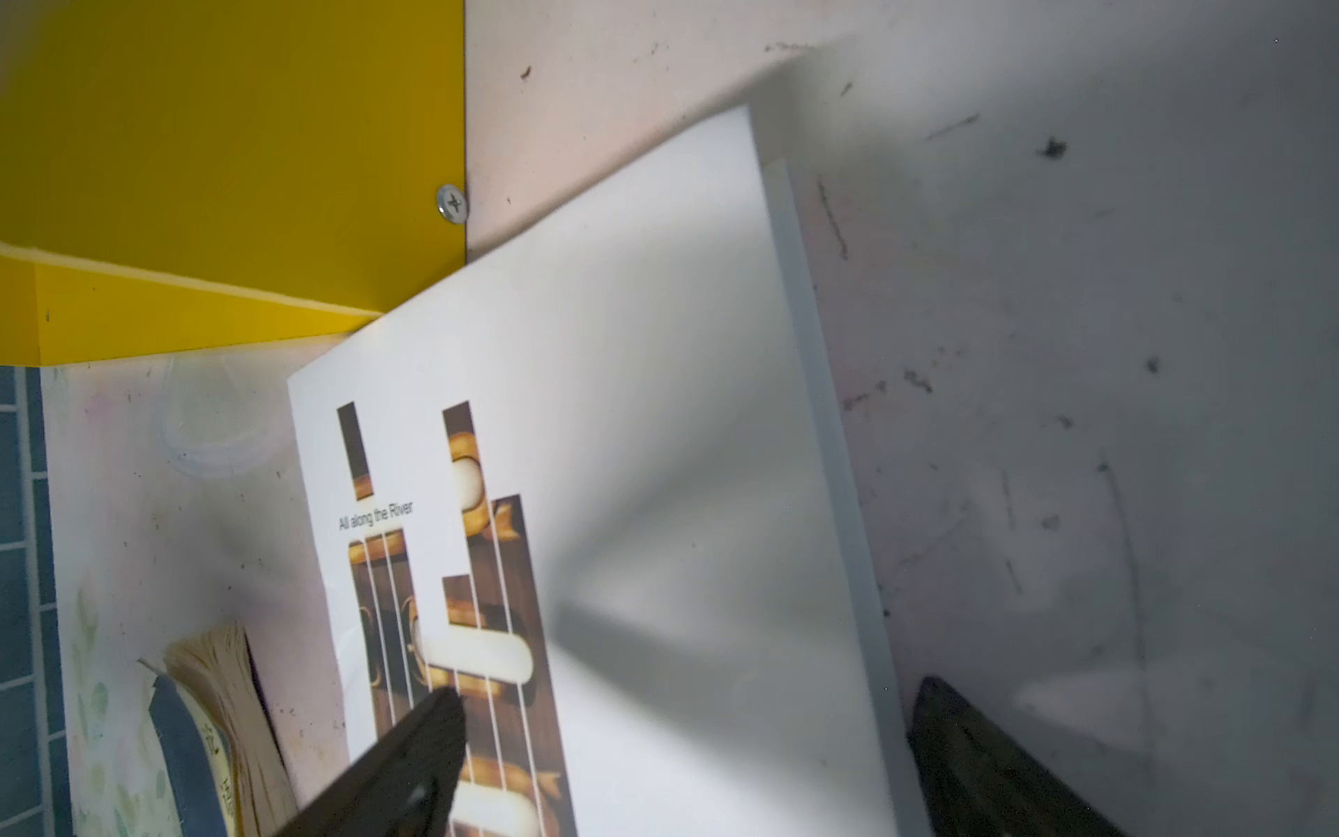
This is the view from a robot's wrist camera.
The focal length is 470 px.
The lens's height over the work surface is 103 mm.
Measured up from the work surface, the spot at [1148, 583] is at 0 mm.
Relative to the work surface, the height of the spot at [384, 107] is 23 mm.
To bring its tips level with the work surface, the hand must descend 23 mm.
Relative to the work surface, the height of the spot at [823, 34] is 0 mm.
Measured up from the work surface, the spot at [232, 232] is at 57 mm.
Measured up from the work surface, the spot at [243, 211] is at 55 mm.
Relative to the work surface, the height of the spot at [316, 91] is 40 mm.
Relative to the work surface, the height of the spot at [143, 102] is 69 mm.
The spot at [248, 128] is 53 mm above the work surface.
